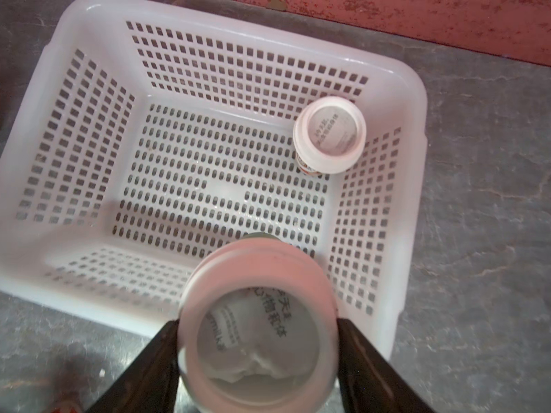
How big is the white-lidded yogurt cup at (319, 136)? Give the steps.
Physical span ≈ 6.9 cm
Edges: (293, 139), (365, 131)
Apparent span = √((365 - 293)² + (139 - 131)²) = 72 px
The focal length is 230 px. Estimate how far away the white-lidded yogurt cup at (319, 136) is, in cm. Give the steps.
Depth = focal length × physical span / apparent span = 230 × 6.9 / 72 = 22.0 cm
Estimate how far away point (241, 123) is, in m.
0.31
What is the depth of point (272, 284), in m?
0.08
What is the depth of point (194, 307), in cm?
8.3
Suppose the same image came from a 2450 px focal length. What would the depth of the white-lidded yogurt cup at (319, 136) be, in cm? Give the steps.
Depth = focal length × physical span / apparent span = 2450 × 6.9 / 72 = 234.8 cm
